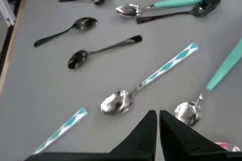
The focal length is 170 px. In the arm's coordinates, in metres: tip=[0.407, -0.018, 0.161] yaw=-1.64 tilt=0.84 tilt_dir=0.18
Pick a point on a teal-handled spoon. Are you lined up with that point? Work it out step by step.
Teal-handled spoon: pixel (151, 76)
Spot straight below the gripper: (180, 147)
Error right in the image: about -0.039 m
Error up in the image: about 0.118 m
Image right, in the arm's axes = (cos(yaw), sin(yaw)) = (cos(-1.64), sin(-1.64)) = (-0.069, -0.998)
Image up, in the arm's axes = (-sin(yaw), cos(yaw)) = (0.998, -0.069)
Move = error right * image right + error up * image up = -0.039 * (-0.069, -0.998) + 0.118 * (0.998, -0.069) = (0.120, 0.031) m
Goal = tip + move = (0.407, -0.018) + (0.120, 0.031) = (0.527, 0.013) m
Length of the move = sqrt(0.120^2 + 0.031^2) = 0.124 m
Lined up (within 0.02 m)? 0.124 >= 0.02, so no
